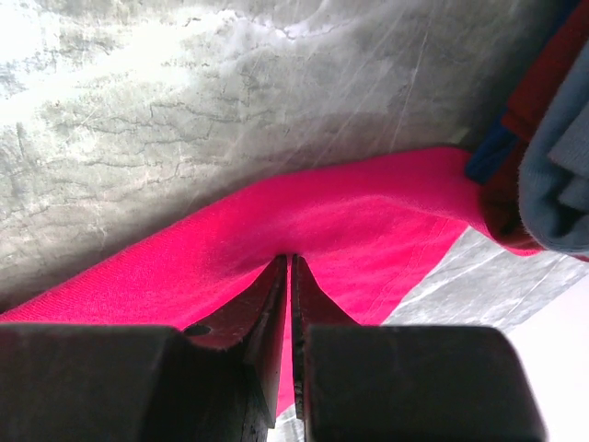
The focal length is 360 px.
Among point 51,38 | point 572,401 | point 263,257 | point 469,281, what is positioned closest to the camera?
point 51,38

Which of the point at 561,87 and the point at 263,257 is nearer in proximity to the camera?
the point at 561,87

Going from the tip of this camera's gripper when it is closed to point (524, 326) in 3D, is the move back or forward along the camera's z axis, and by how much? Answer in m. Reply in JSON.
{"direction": "forward", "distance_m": 0.190}

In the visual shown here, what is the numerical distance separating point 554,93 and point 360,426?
0.312 ft

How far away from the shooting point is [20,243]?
0.377 feet

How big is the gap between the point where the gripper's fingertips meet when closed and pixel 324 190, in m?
0.04

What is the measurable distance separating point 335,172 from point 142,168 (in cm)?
6.2

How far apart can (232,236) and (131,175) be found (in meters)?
0.04

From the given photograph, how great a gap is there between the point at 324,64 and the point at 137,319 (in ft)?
0.40

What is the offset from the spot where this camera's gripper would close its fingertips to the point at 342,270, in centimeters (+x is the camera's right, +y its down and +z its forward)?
(2.4, 0.5, 1.9)

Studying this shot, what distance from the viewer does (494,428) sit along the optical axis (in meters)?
0.03

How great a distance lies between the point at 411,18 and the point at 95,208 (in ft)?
0.36

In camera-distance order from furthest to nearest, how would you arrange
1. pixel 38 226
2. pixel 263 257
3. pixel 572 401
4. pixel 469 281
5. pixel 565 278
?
1. pixel 572 401
2. pixel 565 278
3. pixel 469 281
4. pixel 263 257
5. pixel 38 226

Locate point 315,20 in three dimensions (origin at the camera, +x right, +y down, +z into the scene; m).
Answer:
(0.003, -0.050, 0.091)

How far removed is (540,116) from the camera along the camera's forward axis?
3.59 inches

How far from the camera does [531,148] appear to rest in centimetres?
8.6

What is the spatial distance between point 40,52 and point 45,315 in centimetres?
9.3

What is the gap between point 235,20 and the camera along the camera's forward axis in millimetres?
86

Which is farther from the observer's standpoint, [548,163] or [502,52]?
[502,52]

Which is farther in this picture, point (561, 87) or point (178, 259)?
point (178, 259)

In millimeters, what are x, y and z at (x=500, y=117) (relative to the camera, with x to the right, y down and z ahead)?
(67, -34, 121)

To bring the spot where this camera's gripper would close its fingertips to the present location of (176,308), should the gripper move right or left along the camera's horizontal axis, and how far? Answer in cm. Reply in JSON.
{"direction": "left", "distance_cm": 4.7}

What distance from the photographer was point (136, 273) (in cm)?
12.8

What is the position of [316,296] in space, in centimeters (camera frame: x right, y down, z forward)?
(0.4, 2.1, 9.9)

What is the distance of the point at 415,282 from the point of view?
198 millimetres

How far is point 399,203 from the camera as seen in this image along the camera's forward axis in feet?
0.44

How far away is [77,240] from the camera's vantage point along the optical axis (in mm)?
121
